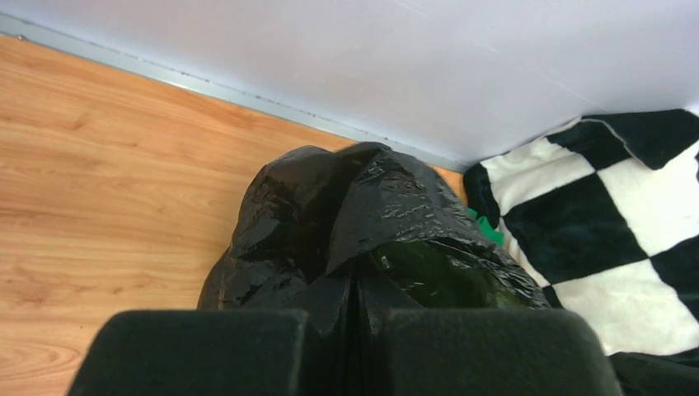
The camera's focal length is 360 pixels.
Point (549, 22) appears at a camera distance of 386 millimetres.
Point (326, 139) appears at a camera distance of 561 millimetres.
Point (639, 371) appears at a camera distance of 235 millimetres.
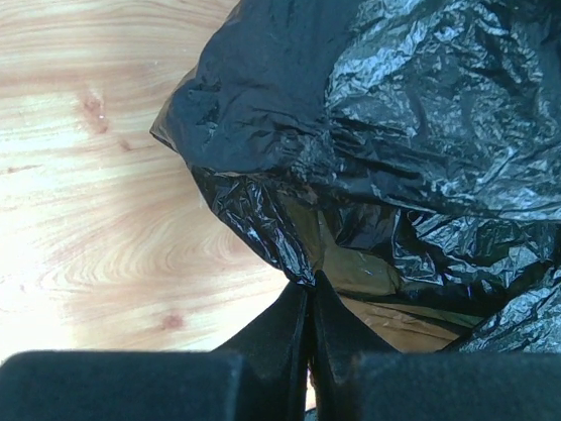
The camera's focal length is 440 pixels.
Point (104, 280) appears at a camera distance of 334 millimetres.
Point (231, 281) appears at a camera distance of 370 millimetres.
Point (307, 277) appears at a camera distance of 125 millimetres.
